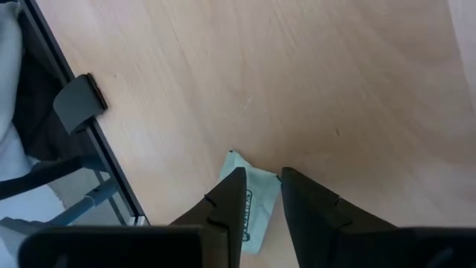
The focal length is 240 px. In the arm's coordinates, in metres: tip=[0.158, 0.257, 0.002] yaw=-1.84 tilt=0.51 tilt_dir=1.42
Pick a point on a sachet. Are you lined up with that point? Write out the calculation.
Sachet: pixel (253, 185)
Going straight down, the gripper lands at: (264, 175)
Gap right in the image: about -0.004 m
Gap up in the image: about -0.006 m
Image right, in the arm's axes = (cos(yaw), sin(yaw)) = (cos(-1.84), sin(-1.84)) = (-0.266, -0.964)
Image up, in the arm's axes = (-sin(yaw), cos(yaw)) = (0.964, -0.266)
Move = gap right * image right + gap up * image up = -0.004 * (-0.266, -0.964) + (-0.006) * (0.964, -0.266) = (-0.005, 0.005) m
Goal = tip + move = (0.158, 0.257) + (-0.005, 0.005) = (0.153, 0.262) m
Distance to move = sqrt((-0.005)^2 + 0.005^2) = 0.007 m
Lined up (within 0.02 m)? 0.007 < 0.02, so yes
